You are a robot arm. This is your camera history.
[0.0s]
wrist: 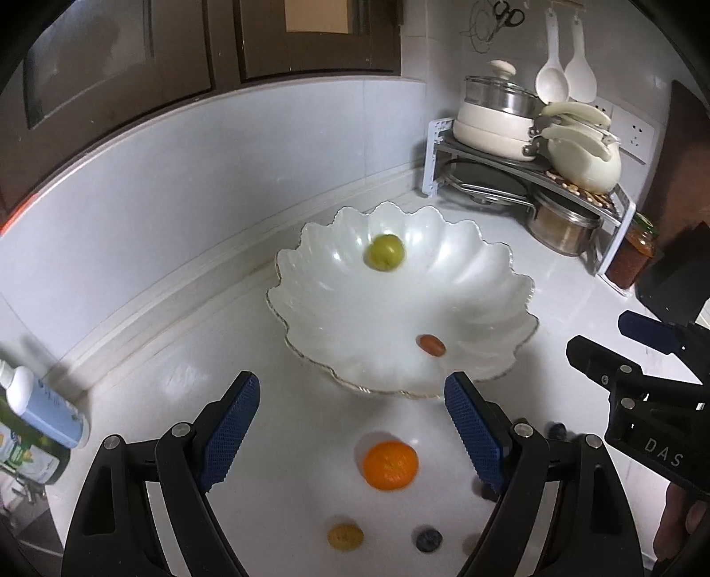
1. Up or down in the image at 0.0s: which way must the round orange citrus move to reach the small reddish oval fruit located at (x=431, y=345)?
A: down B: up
B
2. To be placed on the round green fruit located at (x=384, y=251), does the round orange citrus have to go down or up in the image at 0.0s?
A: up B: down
A
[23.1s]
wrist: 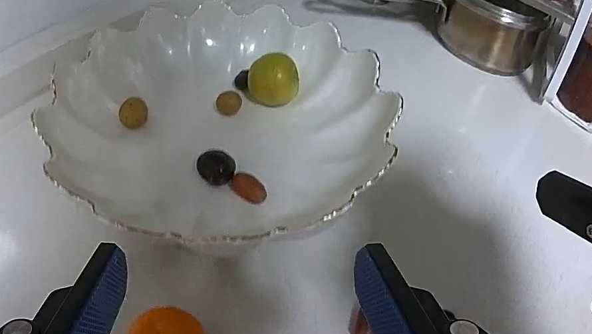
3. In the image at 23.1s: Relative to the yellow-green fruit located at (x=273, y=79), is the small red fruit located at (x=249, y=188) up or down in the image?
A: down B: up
A
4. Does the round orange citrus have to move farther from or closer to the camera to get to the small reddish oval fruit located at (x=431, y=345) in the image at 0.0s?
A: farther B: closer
A
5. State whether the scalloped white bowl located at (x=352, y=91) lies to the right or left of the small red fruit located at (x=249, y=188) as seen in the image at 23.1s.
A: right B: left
A
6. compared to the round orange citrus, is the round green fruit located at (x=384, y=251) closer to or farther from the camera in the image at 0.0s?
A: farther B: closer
A
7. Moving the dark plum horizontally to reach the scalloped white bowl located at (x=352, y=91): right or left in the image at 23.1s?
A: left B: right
B
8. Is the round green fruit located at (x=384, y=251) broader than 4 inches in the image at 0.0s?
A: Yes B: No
B
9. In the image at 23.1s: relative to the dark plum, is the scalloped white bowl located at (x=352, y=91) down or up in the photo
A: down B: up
B
